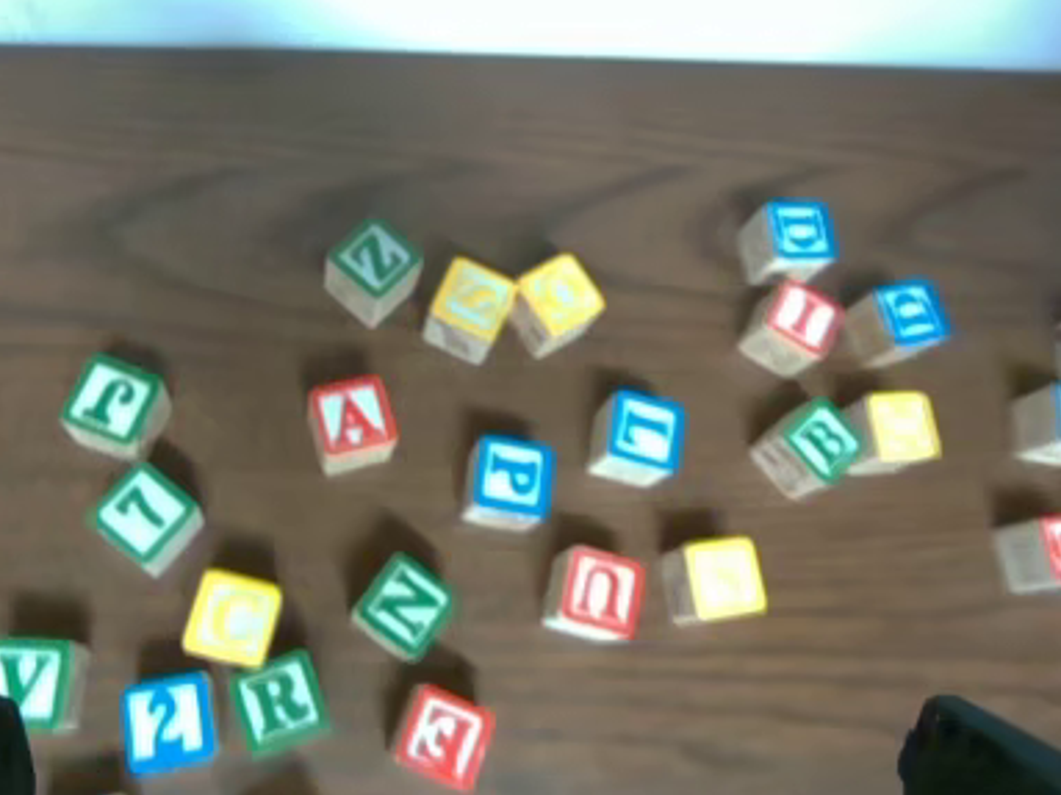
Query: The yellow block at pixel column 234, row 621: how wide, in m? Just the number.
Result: 0.030
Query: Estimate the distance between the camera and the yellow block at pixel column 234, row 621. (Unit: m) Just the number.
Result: 0.330
